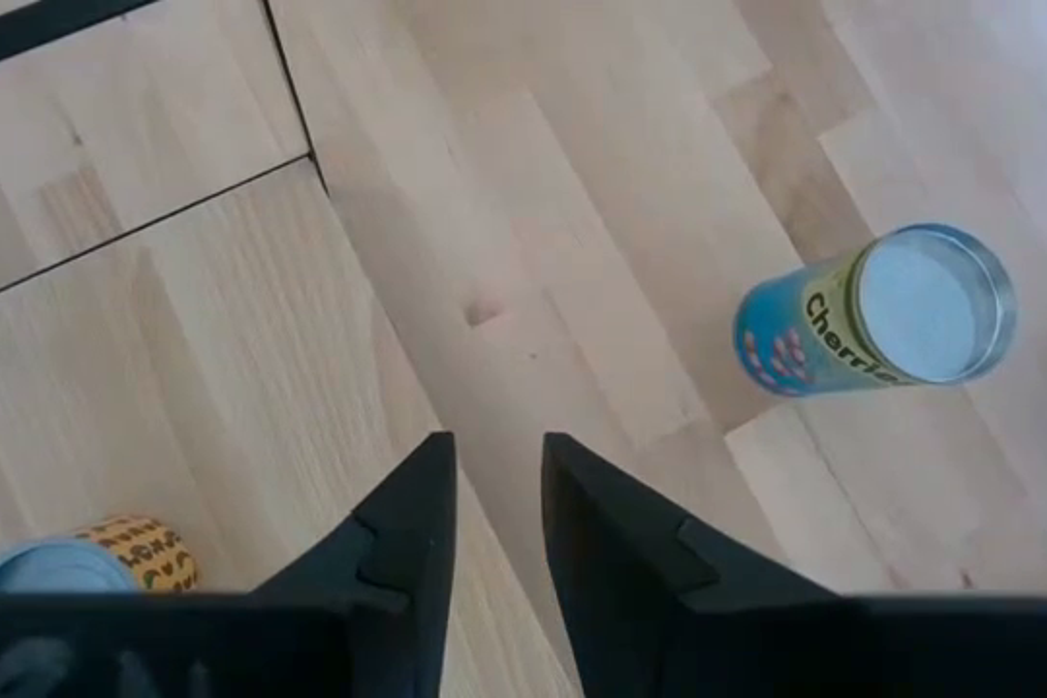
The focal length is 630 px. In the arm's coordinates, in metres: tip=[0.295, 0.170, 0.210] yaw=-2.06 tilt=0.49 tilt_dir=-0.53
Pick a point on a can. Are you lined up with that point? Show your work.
Can: pixel (888, 317)
Spot straight below the gripper: (459, 432)
Gap right in the image ≈ 0.175 m
Gap up in the image ≈ 0.049 m
Image right, in the arm's axes = (cos(yaw), sin(yaw)) = (cos(-2.06), sin(-2.06)) = (-0.470, -0.883)
Image up, in the arm's axes = (-sin(yaw), cos(yaw)) = (0.883, -0.470)
Move = gap right · image right + gap up · image up = 0.175 · (-0.470, -0.883) + 0.049 · (0.883, -0.470) = (-0.039, -0.178) m
New position = tip + move = (0.295, 0.170) + (-0.039, -0.178) = (0.256, -0.008) m
Length of the move = √((-0.039)² + (-0.178)²) = 0.182 m
Lined up (within 0.02 m)? 0.182 ≥ 0.02, so no
